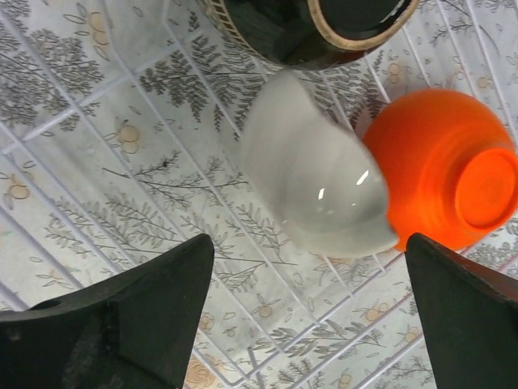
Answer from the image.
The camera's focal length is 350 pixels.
What is the current distance between the fingertips and the dish rack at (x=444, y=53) in cm? Answer in JSON.

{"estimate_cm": 19.0}

Which way, and how far, should the hand shift sideways to be centered on the orange bowl at (x=437, y=138) in cm? Answer in JSON. Positive means left.

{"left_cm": -7.0}

Are my finger tips less than 2 cm off from the white bowl at (x=308, y=165)? Answer in JSON.

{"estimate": false}

